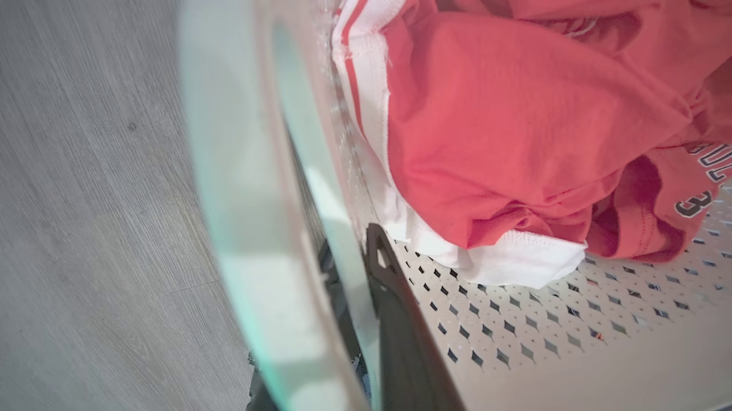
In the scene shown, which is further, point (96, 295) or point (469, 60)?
point (96, 295)

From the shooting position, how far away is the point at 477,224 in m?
0.151

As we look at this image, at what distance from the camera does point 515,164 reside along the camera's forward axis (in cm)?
12.9

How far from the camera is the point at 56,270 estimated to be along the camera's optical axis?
0.379 m

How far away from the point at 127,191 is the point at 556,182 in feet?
1.529

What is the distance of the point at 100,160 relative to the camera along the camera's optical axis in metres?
0.345

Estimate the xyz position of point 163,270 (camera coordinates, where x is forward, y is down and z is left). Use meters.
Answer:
(0.402, 0.108, 0.296)

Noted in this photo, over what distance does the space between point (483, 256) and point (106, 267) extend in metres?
0.502

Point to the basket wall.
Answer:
(514, 337)

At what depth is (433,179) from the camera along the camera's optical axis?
0.125 meters

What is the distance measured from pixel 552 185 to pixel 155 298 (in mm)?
521

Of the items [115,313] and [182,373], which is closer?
[115,313]

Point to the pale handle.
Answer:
[251, 228]

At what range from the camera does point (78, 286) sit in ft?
1.286

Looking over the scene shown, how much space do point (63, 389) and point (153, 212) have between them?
399 mm

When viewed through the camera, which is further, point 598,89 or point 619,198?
point 619,198

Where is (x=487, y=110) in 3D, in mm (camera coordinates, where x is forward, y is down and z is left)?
(119, -37, -52)

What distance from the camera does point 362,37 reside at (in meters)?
0.101

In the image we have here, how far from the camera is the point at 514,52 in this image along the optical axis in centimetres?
11.1
